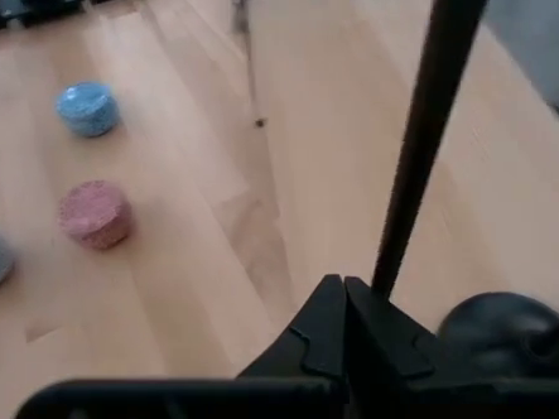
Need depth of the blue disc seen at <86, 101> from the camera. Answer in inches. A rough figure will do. 18 inches
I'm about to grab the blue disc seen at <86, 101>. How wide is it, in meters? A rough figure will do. 0.06 meters
